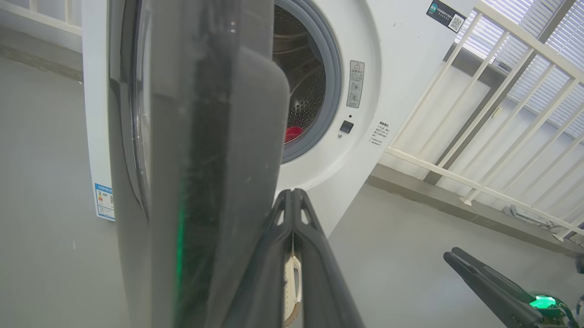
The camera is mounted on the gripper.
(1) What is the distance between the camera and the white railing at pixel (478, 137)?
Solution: Maybe 1276 mm.
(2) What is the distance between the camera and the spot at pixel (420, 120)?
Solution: Maybe 1310 mm.
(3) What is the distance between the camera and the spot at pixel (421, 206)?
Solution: Maybe 1319 mm.
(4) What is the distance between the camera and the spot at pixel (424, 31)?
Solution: Maybe 350 mm.
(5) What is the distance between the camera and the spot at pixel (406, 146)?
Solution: Maybe 1393 mm.
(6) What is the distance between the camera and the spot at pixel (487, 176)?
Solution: Maybe 1346 mm.
